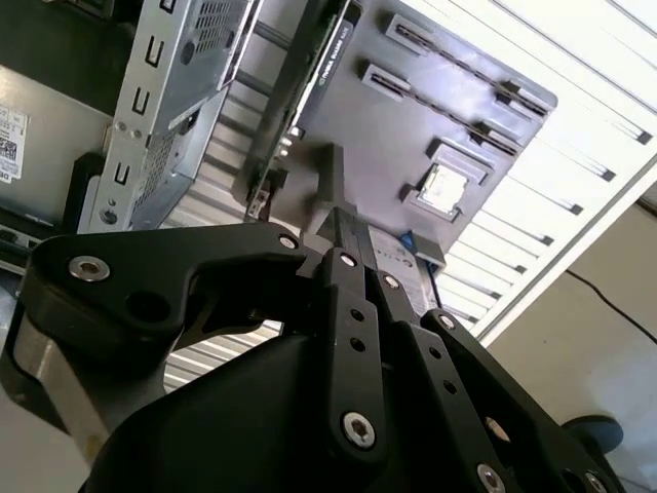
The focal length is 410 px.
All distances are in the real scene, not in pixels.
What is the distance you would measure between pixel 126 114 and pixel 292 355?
0.490 ft

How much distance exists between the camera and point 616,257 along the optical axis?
123.5cm

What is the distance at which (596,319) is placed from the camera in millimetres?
1520

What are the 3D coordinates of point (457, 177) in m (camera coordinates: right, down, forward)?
(0.115, -0.061, 0.358)

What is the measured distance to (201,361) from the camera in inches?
19.54

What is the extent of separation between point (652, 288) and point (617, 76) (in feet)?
4.227

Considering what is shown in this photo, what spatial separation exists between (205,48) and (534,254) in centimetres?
36.3

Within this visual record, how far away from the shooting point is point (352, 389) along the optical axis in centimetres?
6.9

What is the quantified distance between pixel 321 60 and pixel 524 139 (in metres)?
0.197

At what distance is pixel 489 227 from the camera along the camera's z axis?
39.8 centimetres

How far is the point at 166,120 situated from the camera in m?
0.196

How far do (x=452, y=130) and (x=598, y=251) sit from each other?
114.9cm

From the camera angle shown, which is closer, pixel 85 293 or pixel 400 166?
pixel 85 293

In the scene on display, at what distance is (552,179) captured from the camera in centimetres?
37.1

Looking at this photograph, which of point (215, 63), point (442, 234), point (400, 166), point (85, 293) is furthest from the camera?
point (442, 234)

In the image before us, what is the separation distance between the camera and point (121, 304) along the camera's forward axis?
0.067m

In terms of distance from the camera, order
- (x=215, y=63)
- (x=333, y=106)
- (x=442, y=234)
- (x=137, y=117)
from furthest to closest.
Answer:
(x=442, y=234), (x=333, y=106), (x=215, y=63), (x=137, y=117)

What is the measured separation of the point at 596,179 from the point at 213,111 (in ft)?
1.147

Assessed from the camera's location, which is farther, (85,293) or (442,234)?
(442,234)

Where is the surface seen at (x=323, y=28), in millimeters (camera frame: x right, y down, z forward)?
(-2, -139, 258)

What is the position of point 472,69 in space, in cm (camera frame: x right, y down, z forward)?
(11.4, -13.8, 31.6)

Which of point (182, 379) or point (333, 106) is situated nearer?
point (333, 106)

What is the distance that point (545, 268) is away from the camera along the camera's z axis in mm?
426
